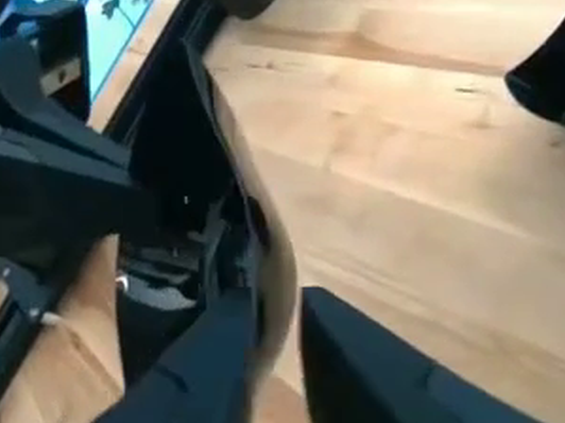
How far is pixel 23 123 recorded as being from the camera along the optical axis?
7.14 inches

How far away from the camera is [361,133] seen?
42.8 cm

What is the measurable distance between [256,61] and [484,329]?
33.0cm

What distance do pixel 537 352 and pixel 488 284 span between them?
0.042 meters

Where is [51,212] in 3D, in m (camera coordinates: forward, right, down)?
(0.167, -0.065, 0.000)

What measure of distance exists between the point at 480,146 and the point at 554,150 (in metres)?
0.041

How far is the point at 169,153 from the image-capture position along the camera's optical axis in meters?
0.150

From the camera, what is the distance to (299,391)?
14.46 inches

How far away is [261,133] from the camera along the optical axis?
19.75 inches

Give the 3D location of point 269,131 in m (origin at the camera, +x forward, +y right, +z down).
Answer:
(0.495, -0.012, -0.065)

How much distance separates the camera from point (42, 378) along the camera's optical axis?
1.820 feet

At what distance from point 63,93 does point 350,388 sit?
0.217 meters

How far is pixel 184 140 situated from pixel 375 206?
0.260 metres

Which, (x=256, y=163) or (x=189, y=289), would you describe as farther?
(x=256, y=163)

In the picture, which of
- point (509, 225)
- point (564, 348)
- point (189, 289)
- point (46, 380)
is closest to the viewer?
point (189, 289)

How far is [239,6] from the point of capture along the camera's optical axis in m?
0.576

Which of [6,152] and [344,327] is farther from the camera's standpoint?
[6,152]

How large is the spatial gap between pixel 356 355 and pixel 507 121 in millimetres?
309

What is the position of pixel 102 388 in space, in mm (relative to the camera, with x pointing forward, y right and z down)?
(491, -148, 145)

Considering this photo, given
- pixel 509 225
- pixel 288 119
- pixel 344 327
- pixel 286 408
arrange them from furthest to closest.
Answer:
1. pixel 288 119
2. pixel 286 408
3. pixel 509 225
4. pixel 344 327

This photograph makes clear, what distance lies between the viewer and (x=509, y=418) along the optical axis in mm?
64

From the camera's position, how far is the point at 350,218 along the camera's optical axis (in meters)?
0.401
